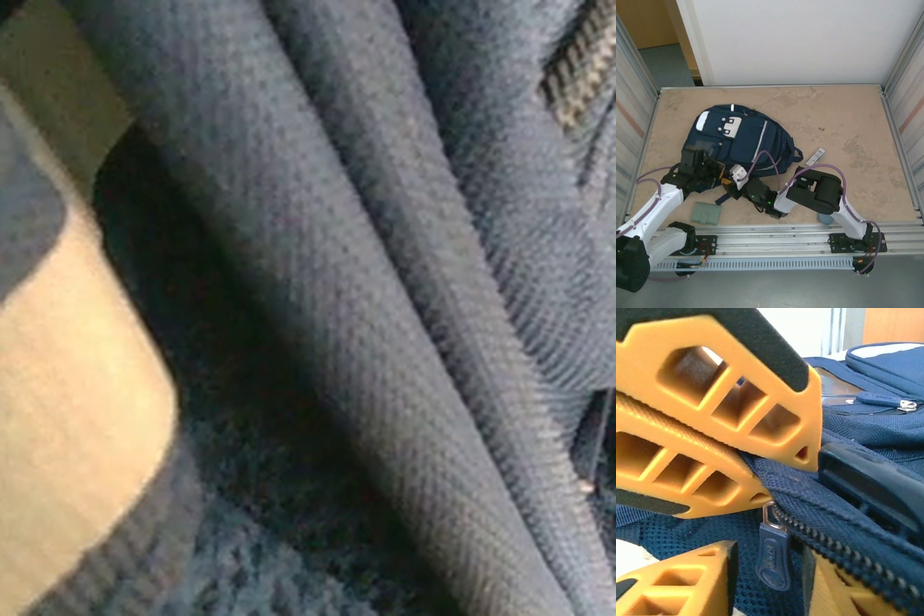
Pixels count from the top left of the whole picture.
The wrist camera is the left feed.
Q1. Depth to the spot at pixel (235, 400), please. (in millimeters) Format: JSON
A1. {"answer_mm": 80}

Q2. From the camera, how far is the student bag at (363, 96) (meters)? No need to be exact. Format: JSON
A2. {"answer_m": 0.08}

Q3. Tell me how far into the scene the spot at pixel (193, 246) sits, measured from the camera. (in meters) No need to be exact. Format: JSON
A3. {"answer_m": 0.08}

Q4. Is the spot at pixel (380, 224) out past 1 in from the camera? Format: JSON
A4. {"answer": true}

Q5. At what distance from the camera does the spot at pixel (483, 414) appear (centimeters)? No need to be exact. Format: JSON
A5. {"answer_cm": 9}

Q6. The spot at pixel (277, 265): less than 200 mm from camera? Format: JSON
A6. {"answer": true}

